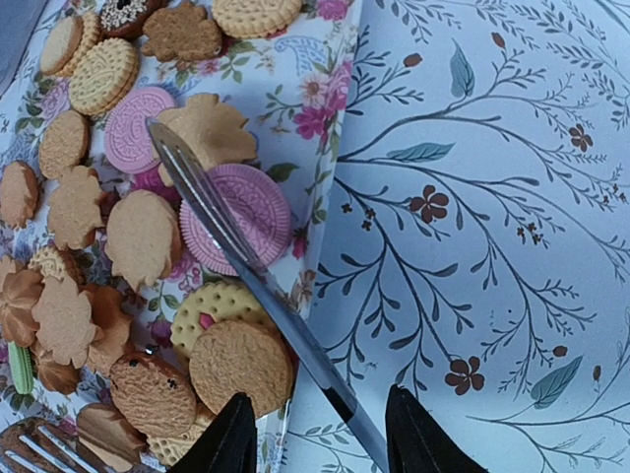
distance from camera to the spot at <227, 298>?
around 13.0 cm

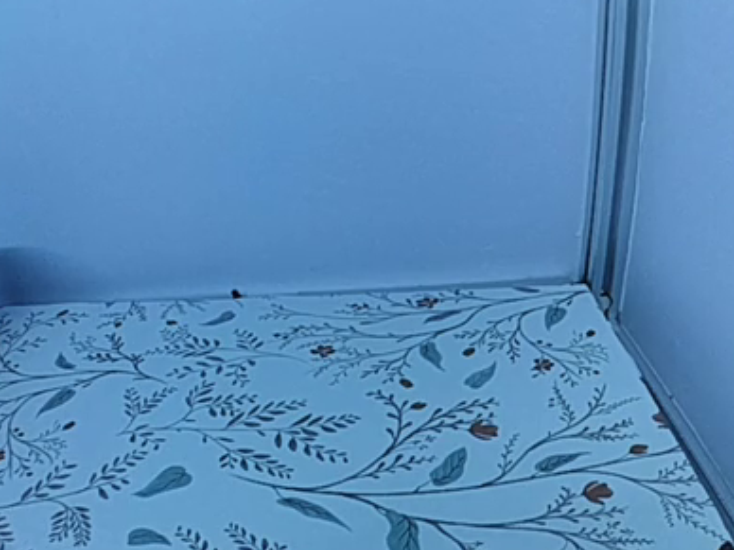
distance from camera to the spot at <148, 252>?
around 51.0 cm

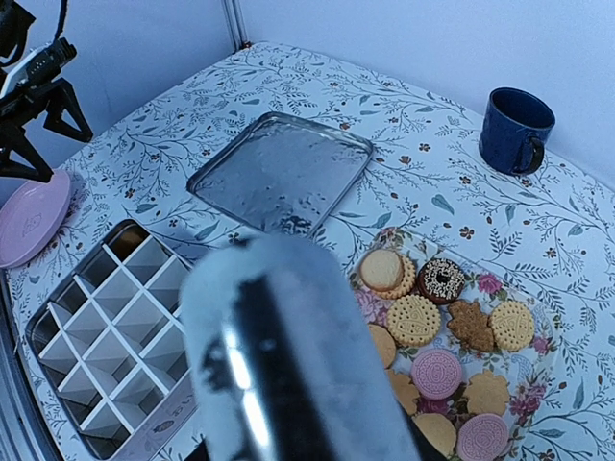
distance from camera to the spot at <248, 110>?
around 50.3 cm

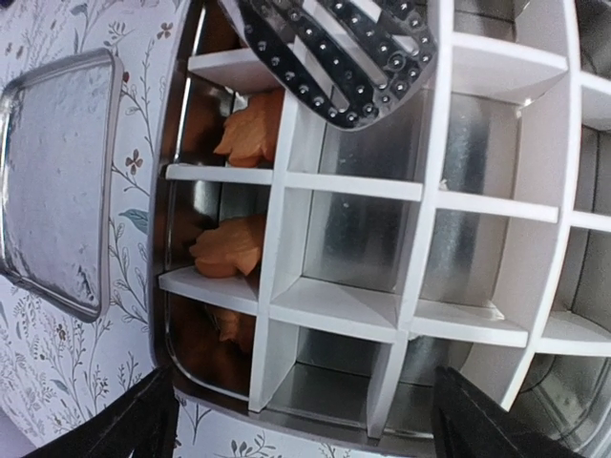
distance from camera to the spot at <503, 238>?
around 12.4 cm

